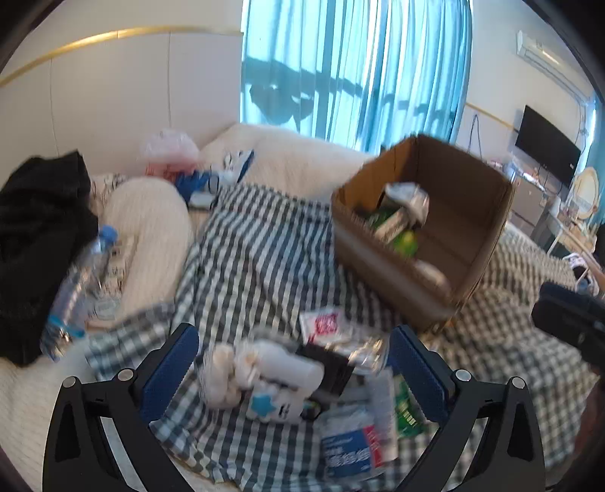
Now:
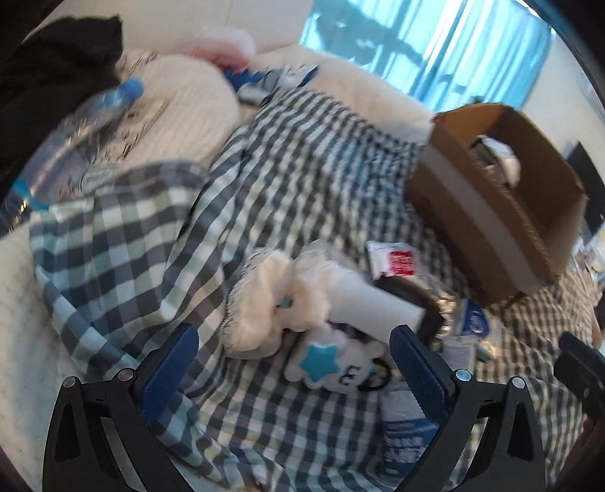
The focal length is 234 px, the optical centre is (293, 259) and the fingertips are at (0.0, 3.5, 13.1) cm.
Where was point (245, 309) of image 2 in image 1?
[209, 381]
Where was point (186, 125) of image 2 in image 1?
[153, 264]
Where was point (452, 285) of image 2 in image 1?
[381, 327]
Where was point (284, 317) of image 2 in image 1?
[234, 382]
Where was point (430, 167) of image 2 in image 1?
[341, 238]
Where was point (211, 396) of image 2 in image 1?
[205, 433]
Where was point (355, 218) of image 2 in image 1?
[286, 299]
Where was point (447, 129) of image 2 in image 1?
[339, 207]
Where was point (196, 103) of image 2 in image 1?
[157, 238]
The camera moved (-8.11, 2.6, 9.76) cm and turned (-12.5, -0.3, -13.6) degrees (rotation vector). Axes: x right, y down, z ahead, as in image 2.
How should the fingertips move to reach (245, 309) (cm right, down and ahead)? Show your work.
In image 1: (209, 381)
Lens distortion: too large to triangulate
Estimated depth ≈ 13.6 cm
Right of the camera = (x - centre x) × depth / focal length = (245 - 293) × 13.6 / 234 = -2.8 cm
Down from the camera = (y - centre y) × depth / focal length = (309 - 259) × 13.6 / 234 = 2.9 cm
From the fingertips = (right, down, depth) - fingertips = (-2.8, 2.9, 13.6) - (0.0, 3.5, 13.1) = (-2.8, -0.6, 0.5) cm
Between the fingers? maybe
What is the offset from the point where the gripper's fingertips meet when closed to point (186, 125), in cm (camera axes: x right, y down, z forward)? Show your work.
In image 1: (153, 264)
Lens distortion: too large to triangulate
Estimated depth ≈ 17.3 cm
Right of the camera ≈ -9.9 cm
Down from the camera ≈ -12.4 cm
From the fingertips = (right, down, depth) - fingertips = (-9.9, -12.4, 17.3) - (0.0, 3.5, 13.1) = (-9.9, -15.9, 4.2) cm
Between the fingers? no
